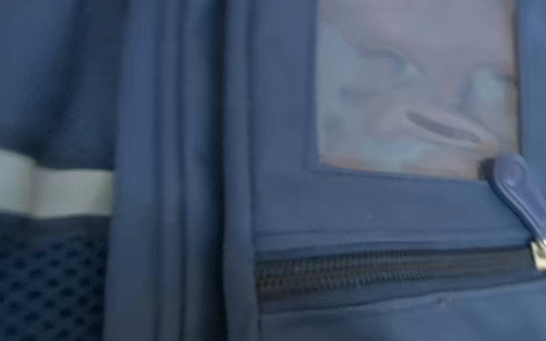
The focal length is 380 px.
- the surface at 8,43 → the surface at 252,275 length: 7.8cm
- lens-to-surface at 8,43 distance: 10.7cm
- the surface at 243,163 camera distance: 9.9cm
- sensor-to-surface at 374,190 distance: 10.3cm
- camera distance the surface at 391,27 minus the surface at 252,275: 2.5cm
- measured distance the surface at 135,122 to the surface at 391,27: 7.9cm
